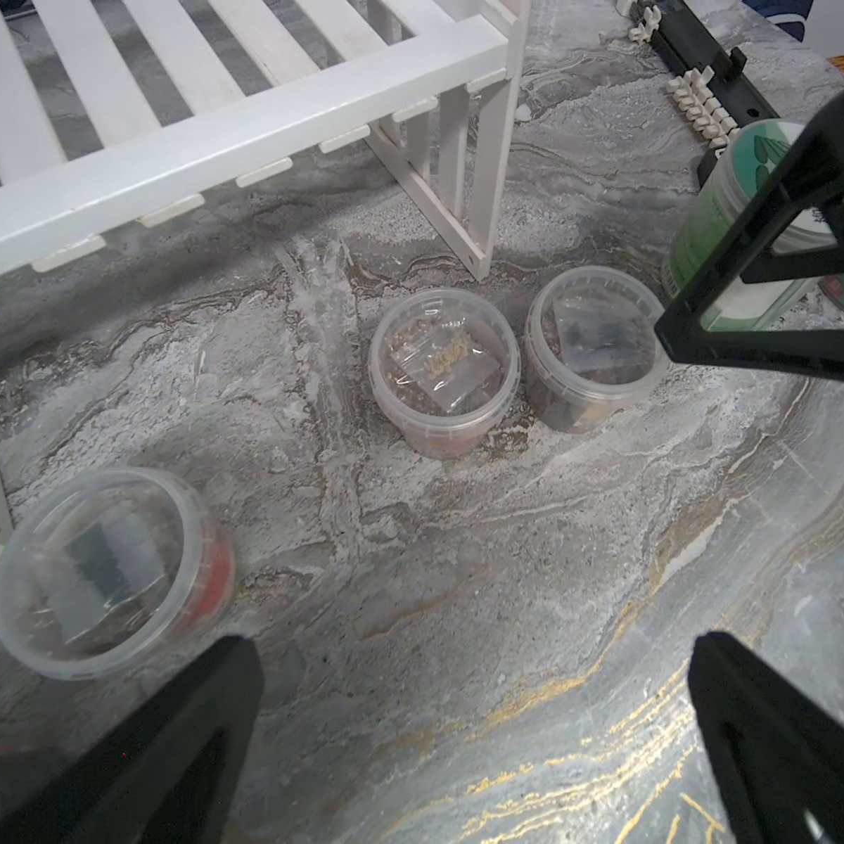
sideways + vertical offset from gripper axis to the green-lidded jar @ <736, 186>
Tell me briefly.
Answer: Shift it 136 millimetres right and 68 millimetres up.
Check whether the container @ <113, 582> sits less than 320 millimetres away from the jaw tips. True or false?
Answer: True.
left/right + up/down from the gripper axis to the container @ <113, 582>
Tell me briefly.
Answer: Go 131 millimetres left and 45 millimetres down.
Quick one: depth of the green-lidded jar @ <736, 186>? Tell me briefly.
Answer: About 246 millimetres.
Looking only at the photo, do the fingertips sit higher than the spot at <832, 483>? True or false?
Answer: False.
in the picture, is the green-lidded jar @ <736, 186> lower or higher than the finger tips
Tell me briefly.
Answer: In the picture, the green-lidded jar @ <736, 186> appears higher than the finger tips.
